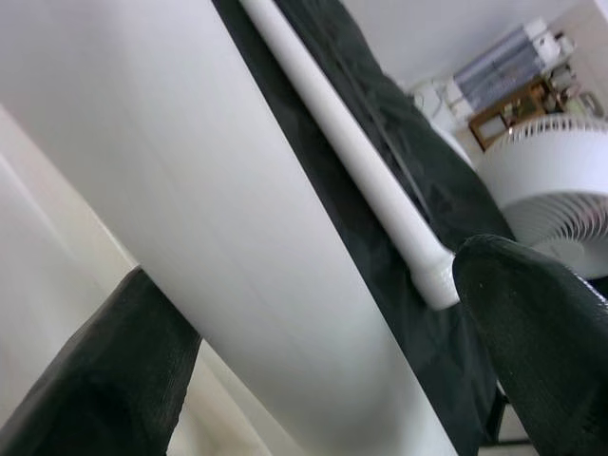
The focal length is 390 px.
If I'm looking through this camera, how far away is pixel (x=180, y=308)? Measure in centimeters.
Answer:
It's roughly 6.7 cm from the lens.
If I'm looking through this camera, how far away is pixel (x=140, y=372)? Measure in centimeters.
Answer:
It's roughly 6.2 cm from the lens.
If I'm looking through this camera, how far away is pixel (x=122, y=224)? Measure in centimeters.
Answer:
It's roughly 6.2 cm from the lens.
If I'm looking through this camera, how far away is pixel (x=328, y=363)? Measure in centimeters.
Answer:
It's roughly 7.2 cm from the lens.
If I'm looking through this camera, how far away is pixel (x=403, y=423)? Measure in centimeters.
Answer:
It's roughly 8.6 cm from the lens.
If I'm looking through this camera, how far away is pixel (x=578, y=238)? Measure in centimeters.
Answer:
It's roughly 60.6 cm from the lens.
